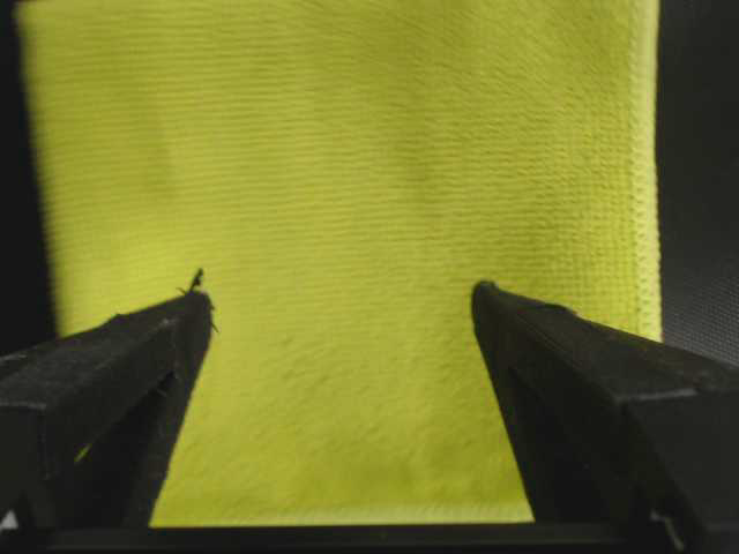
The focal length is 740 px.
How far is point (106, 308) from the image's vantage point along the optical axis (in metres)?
0.188

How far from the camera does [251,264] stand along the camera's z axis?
18.1 centimetres

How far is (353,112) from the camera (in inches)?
6.76

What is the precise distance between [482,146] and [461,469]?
0.079m

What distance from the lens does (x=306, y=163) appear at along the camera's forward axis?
6.89 inches

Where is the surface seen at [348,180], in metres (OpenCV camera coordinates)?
(-0.002, -0.022, 0.174)

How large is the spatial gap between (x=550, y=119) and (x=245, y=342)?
3.57 inches

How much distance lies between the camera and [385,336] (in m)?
0.180

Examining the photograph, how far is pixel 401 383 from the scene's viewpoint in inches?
7.14

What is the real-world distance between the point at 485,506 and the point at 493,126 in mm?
92

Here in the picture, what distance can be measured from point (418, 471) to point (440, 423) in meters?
0.014

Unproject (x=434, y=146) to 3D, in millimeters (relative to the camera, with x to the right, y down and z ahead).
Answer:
(18, -29, 171)

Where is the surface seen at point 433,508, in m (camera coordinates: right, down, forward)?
(0.019, 0.059, 0.184)

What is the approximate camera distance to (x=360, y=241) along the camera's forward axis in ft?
0.578

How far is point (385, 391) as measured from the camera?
182mm

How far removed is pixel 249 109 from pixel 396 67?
3.6cm

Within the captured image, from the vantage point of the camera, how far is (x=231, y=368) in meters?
0.185

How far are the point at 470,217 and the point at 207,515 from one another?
103 mm
